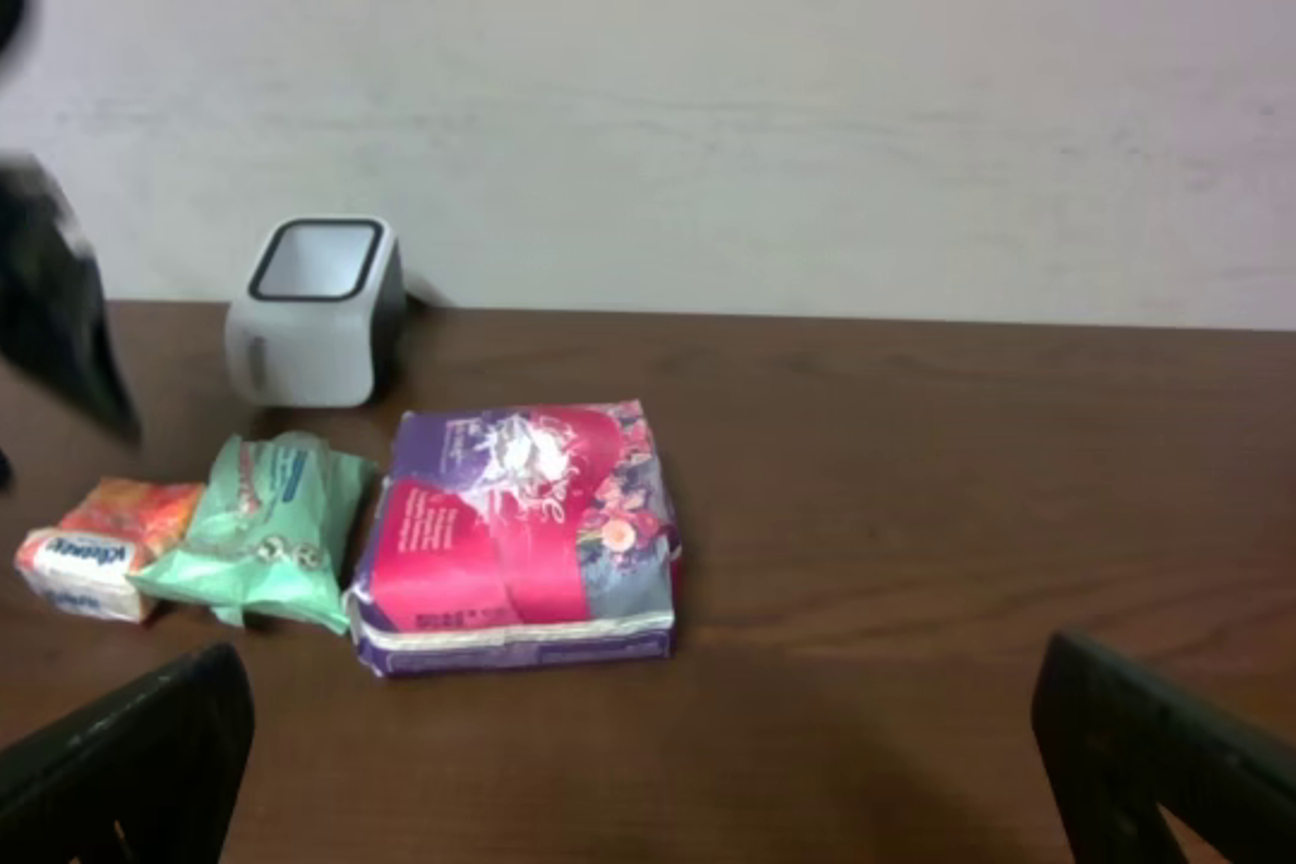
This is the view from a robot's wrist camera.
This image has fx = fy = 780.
How wide is the purple pack where the fingers would close on it?
About 118 mm.

Tell me how far into the scene the scanner sits, measured from the camera.
About 464 mm.

Can you tell how far the purple pack is from the camera?
About 292 mm.

